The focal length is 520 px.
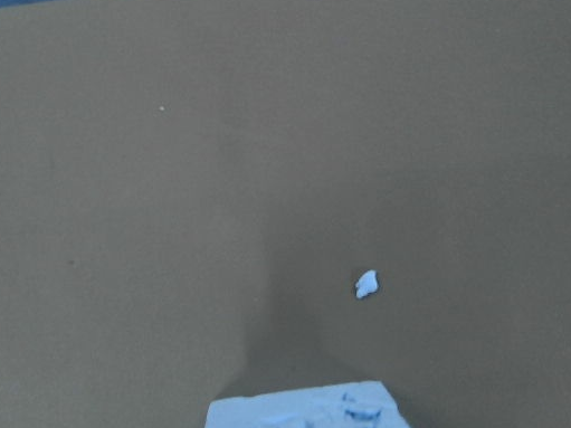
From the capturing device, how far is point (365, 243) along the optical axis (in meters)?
0.19

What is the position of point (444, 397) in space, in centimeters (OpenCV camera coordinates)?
(5.6, 6.5, 18.6)

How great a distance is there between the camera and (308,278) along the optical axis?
18.5 centimetres

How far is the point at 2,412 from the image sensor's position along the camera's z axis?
18.2 centimetres

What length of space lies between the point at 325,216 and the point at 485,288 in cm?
6.2

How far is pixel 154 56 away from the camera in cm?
18.5

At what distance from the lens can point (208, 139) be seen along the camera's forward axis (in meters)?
0.18

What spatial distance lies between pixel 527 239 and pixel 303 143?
87mm

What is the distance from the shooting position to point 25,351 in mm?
183

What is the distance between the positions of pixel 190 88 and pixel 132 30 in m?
0.03

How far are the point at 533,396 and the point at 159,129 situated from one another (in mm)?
164

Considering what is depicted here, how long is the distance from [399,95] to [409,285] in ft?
0.22

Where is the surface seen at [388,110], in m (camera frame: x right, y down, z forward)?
(0.037, -0.037, 0.187)

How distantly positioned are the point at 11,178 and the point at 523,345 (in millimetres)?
192

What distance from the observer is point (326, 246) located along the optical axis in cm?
18.6

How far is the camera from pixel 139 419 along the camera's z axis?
0.602ft

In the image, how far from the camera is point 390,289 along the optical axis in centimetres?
18.6

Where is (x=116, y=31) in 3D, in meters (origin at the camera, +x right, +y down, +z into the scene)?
(-0.060, -0.065, 0.185)
